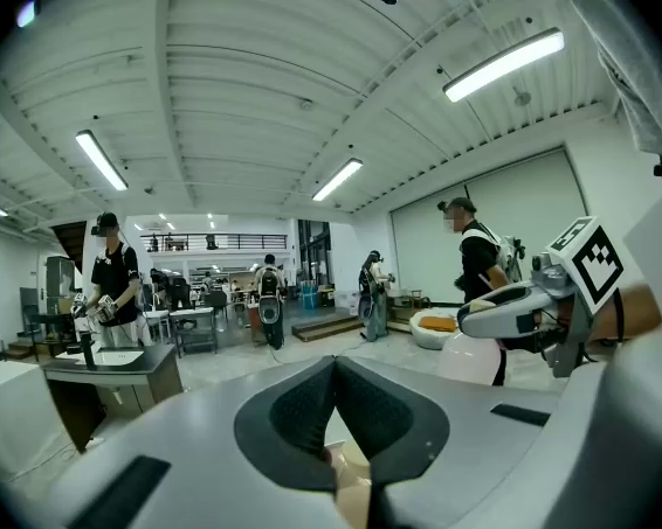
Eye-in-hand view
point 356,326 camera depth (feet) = 12.0
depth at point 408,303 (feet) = 10.8
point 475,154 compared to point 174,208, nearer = point 475,154
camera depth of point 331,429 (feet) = 3.4
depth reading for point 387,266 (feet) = 12.7
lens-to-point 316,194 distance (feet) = 9.4
